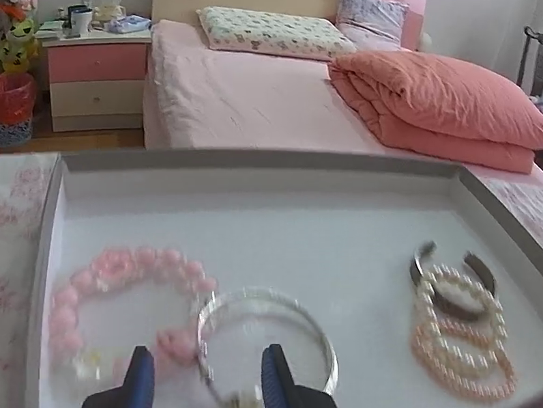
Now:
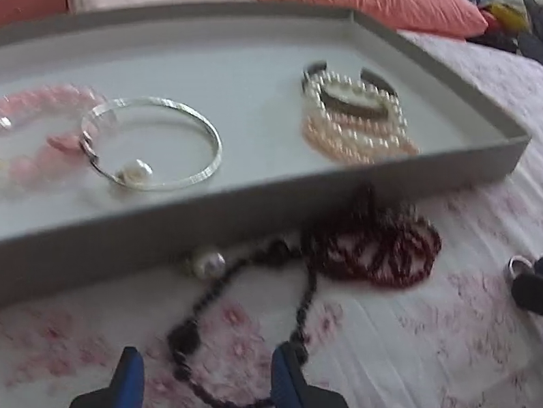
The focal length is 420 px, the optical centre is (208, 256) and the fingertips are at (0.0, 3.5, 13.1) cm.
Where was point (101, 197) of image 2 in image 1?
out of view
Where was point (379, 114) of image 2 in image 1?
[481, 319]
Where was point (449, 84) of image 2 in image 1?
out of view
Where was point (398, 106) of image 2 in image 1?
[500, 311]
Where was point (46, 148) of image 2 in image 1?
[154, 348]
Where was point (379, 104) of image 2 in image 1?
[483, 307]
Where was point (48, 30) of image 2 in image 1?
[149, 161]
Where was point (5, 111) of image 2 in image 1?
[104, 272]
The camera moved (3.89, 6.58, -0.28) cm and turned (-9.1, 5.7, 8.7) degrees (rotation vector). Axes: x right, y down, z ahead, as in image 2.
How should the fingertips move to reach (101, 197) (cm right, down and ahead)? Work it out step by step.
Same point in image 1: out of view, so can't triangulate
Depth ~ 17.8 cm
Right of the camera ~ -4.7 cm
Down from the camera ~ -2.6 cm
Offset = (right, down, depth) - fingertips = (-4.7, -2.6, 17.8) - (0.0, 3.5, 13.1) = (-4.7, -6.1, 4.7) cm
Between the fingers? no
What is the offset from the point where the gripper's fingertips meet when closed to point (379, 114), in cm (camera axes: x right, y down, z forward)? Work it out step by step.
Same point in image 1: (481, 319)
Lens distortion: too large to triangulate
Depth ~ 23.4 cm
Right of the camera ~ 10.6 cm
Down from the camera ~ -8.8 cm
Offset = (right, down, depth) - fingertips = (10.6, -8.8, 23.4) - (0.0, 3.5, 13.1) = (10.6, -12.3, 10.3) cm
Between the fingers? no
